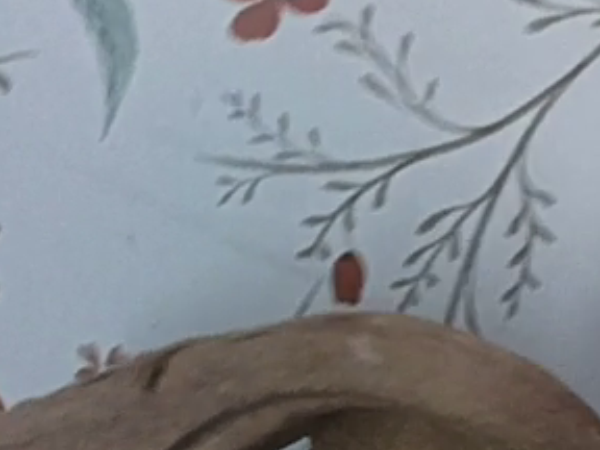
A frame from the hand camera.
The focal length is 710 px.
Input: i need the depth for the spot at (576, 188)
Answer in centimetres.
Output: ~10.5 cm.
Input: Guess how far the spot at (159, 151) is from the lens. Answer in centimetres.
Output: ~11.1 cm.
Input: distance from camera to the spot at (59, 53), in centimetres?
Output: ~11.2 cm.
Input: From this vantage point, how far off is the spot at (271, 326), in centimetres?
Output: ~11.2 cm.
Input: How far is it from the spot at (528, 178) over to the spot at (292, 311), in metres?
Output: ~0.042 m.
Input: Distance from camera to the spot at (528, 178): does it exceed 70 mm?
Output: Yes.
